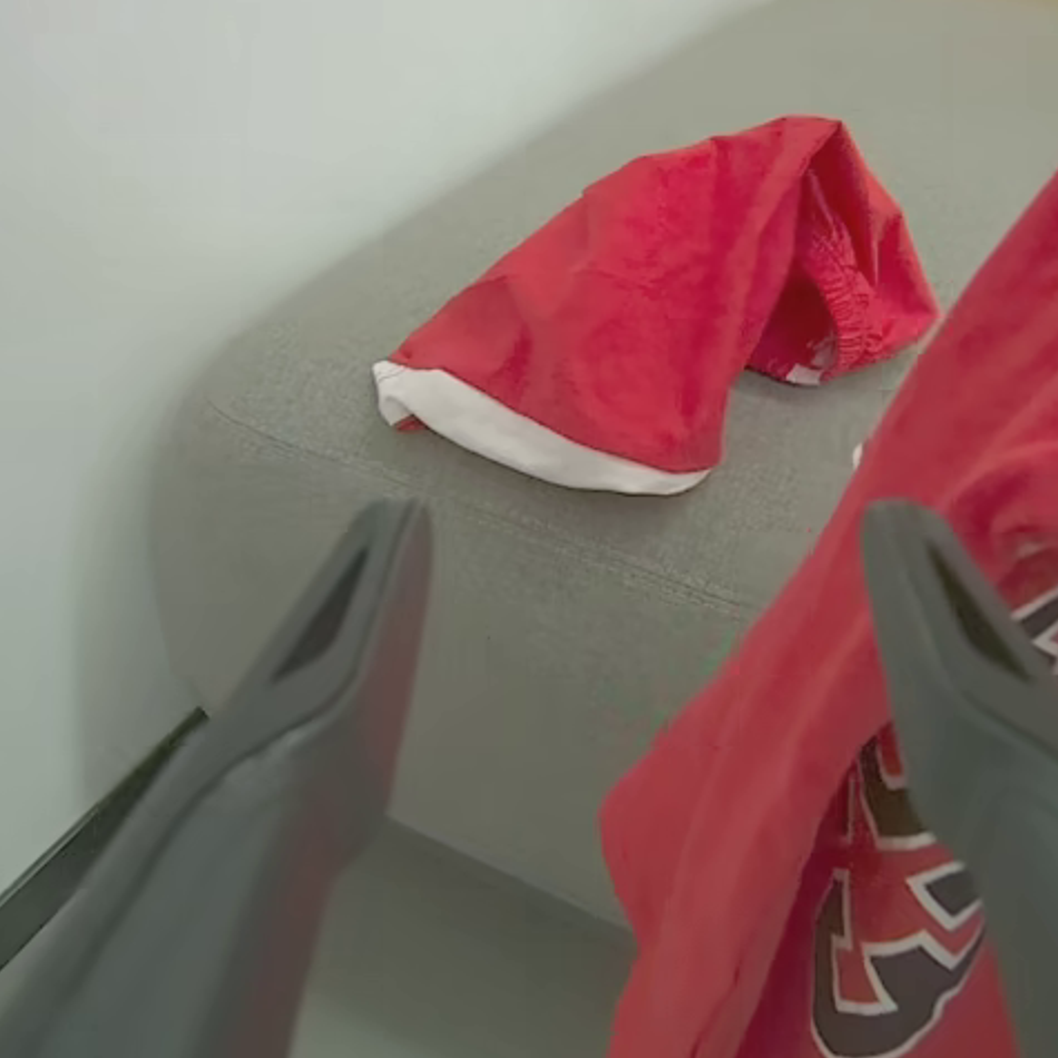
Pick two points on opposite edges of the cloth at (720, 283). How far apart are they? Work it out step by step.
Real span ~ 21.3 cm
Edge pixels: (470, 448), (876, 181)
Span in pixels = sqrt((876 - 470)**2 + (448 - 181)**2) = 486 px
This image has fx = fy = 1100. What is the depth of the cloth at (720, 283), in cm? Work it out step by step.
Distance = focal length * real span / span in pixels = 1100 * 21.3 / 486 = 48.2 cm
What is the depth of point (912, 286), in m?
0.523
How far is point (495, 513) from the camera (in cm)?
49.0
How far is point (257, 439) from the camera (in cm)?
54.0
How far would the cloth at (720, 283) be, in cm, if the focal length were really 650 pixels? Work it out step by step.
Distance = focal length * real span / span in pixels = 650 * 21.3 / 486 = 28.5 cm
